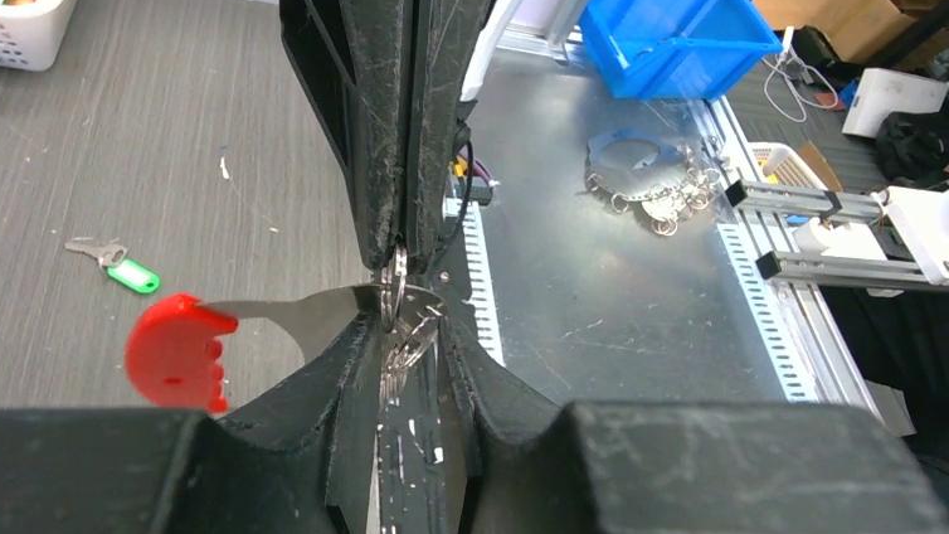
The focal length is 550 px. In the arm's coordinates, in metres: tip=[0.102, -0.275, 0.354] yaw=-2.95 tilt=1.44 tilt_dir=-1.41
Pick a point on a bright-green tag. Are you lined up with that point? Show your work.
Bright-green tag: at (127, 273)
Where the gripper would land if lowered straight down: (406, 324)
Offset right in the image ≈ -0.185 m
Offset up in the image ≈ 0.182 m
Image right, in the arm's axes = (cos(yaw), sin(yaw)) = (cos(-2.95), sin(-2.95)) = (-0.982, -0.190)
Image up, in the arm's axes = (-sin(yaw), cos(yaw)) = (0.190, -0.982)
Move = offset right × image right + offset up × image up = -0.185 × (-0.982, -0.190) + 0.182 × (0.190, -0.982) = (0.216, -0.144) m
Goal = tip + move = (0.102, -0.275) + (0.216, -0.144) = (0.318, -0.419) m
Distance to move = √(0.216² + (-0.144)²) = 0.260 m
Lined up (within 0.02 m)? 0.260 ≥ 0.02, so no
